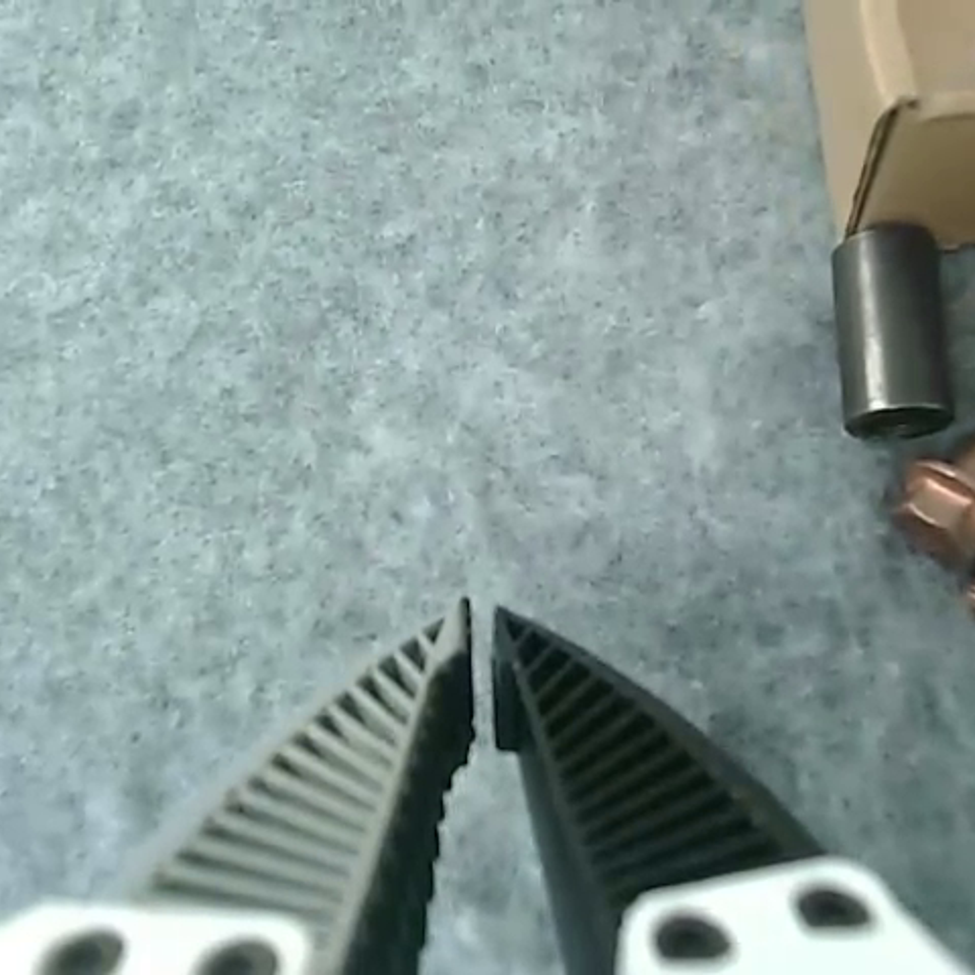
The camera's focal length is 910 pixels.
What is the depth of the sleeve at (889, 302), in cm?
15.6
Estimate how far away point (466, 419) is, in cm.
17.3
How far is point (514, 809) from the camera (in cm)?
15.5
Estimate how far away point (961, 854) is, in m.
0.143
